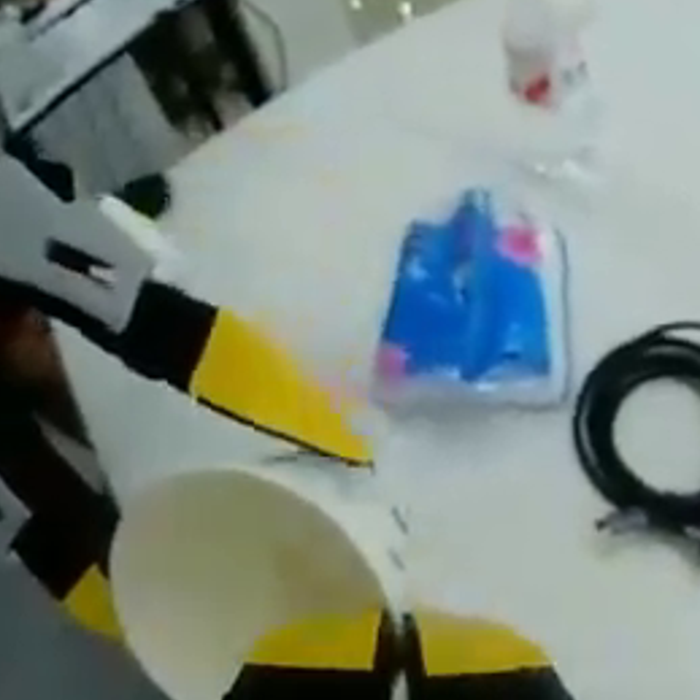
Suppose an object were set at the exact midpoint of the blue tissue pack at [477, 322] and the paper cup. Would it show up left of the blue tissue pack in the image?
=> Yes
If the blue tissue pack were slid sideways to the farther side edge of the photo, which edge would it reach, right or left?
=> Left
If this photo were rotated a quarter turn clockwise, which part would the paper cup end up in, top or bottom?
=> Top
